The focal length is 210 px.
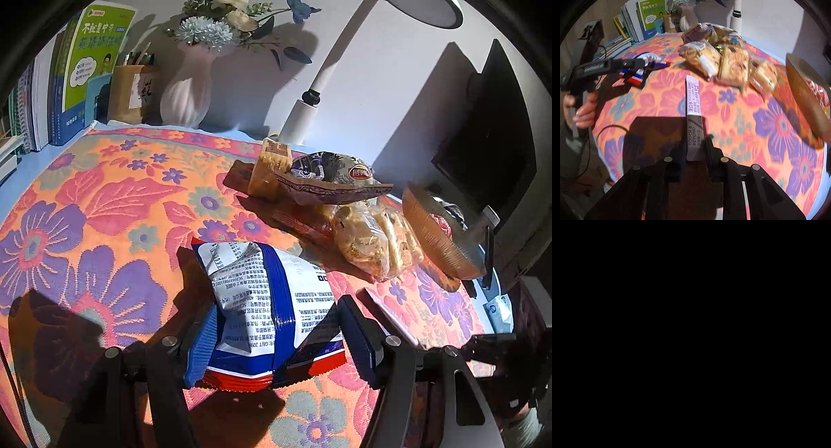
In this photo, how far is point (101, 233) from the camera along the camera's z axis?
126 millimetres

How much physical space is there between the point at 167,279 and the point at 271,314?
0.084 metres

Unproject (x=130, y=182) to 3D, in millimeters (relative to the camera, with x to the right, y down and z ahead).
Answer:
(-153, -64, 176)

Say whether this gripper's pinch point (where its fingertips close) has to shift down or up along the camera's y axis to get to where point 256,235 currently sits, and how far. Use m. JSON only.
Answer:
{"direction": "up", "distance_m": 0.042}

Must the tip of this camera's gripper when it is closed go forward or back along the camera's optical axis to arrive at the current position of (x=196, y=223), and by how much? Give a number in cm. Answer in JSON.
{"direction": "forward", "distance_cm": 5.0}

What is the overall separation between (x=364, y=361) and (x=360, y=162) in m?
0.176

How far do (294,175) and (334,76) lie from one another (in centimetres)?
34.6

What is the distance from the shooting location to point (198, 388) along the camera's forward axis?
9.5cm

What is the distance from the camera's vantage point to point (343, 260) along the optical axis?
0.745ft

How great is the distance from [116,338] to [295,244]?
0.584 feet

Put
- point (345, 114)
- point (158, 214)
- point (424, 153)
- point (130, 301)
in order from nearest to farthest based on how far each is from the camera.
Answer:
point (130, 301), point (158, 214), point (345, 114), point (424, 153)

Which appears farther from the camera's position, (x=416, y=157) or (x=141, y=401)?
(x=416, y=157)

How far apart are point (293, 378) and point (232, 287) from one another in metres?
0.057

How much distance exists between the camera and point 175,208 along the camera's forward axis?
181 millimetres

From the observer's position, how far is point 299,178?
7.62 inches

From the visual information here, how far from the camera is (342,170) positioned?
0.606 feet

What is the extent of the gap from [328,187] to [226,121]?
1.139 ft

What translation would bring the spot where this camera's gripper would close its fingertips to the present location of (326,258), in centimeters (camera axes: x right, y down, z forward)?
(5.2, -1.9, 8.8)

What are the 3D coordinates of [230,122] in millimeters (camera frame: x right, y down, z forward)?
(-103, -266, 403)

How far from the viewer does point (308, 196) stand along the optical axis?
0.648ft

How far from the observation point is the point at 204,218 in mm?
188

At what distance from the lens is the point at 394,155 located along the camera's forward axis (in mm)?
505

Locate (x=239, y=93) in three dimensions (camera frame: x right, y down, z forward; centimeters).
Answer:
(-7.9, -31.4, 35.5)

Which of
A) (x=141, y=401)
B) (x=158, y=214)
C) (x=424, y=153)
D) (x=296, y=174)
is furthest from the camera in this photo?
(x=424, y=153)

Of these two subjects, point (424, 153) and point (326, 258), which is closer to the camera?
point (326, 258)

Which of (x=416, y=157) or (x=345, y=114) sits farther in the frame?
(x=416, y=157)

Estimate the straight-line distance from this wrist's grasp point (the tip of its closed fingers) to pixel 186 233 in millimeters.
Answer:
96
